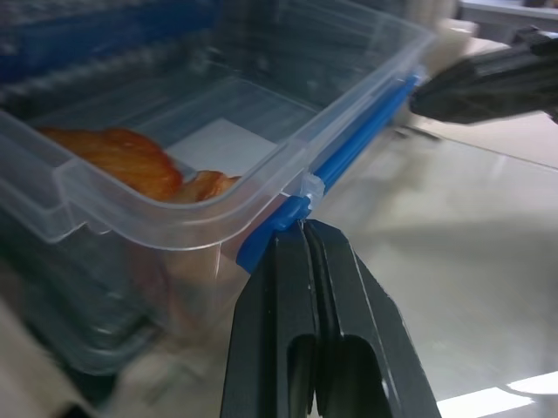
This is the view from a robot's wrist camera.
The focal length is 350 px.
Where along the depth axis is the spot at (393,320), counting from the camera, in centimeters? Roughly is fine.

6 centimeters

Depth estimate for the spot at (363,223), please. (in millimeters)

216 millimeters

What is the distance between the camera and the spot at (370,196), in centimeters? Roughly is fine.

24 centimeters

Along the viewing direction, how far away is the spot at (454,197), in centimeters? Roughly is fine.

24 centimeters

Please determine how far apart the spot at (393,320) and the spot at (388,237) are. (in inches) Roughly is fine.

6 inches

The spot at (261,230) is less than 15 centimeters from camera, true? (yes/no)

yes

